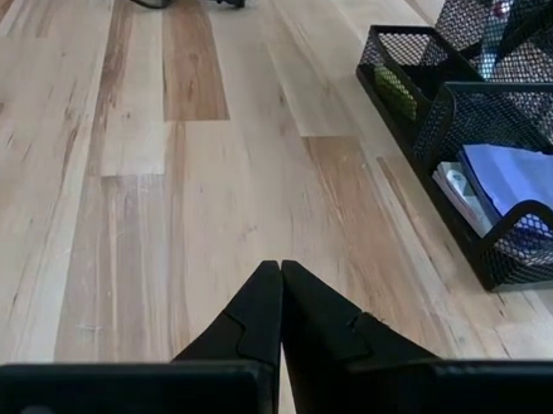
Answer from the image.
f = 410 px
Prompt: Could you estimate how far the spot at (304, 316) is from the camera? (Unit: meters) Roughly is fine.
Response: 0.08 m

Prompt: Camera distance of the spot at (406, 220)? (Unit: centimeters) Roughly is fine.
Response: 23 cm

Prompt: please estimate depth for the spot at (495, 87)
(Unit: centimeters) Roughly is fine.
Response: 24 cm

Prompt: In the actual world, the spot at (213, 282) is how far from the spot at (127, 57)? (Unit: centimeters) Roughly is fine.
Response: 21 cm

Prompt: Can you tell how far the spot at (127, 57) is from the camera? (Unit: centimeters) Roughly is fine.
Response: 31 cm

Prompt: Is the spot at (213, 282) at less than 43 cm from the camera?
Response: yes

